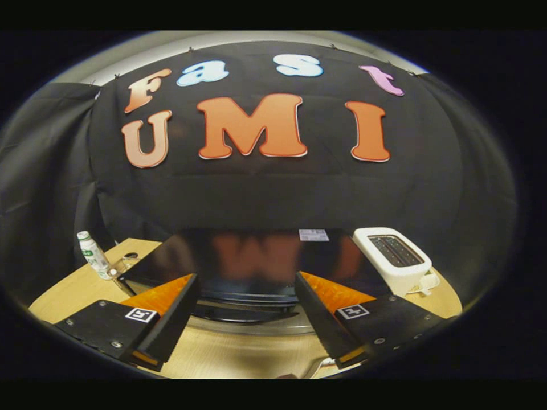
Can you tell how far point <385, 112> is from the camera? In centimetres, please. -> 51.8 cm
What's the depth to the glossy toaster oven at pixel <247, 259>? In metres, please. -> 0.299 m
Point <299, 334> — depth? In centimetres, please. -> 24.9 cm
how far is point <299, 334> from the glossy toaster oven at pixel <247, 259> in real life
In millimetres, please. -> 188 mm
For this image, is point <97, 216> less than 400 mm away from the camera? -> no
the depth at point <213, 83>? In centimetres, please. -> 51.8 cm
